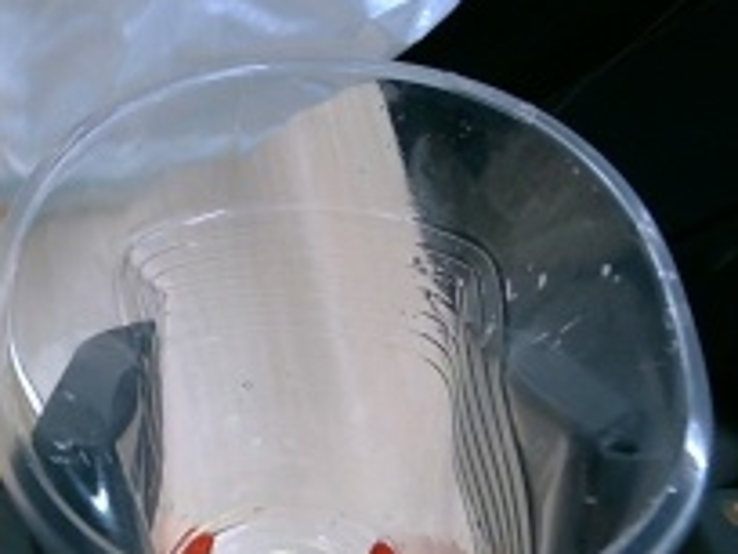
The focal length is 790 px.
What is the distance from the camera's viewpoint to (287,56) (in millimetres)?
263

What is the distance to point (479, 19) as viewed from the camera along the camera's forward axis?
1.715 metres

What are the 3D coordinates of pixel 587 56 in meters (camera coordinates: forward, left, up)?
(1.694, -0.426, 0.437)

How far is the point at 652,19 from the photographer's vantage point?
1.628 meters

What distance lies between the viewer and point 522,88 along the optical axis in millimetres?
1761

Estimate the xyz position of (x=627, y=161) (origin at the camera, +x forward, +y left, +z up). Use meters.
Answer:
(1.719, -0.513, 0.231)

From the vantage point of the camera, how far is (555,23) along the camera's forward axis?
5.519ft

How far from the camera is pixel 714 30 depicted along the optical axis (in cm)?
157.8

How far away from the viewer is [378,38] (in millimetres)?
271

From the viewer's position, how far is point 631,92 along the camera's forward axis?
1678 millimetres

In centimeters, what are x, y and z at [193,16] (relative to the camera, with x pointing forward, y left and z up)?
(24.4, 5.5, 8.1)

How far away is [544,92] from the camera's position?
1749mm
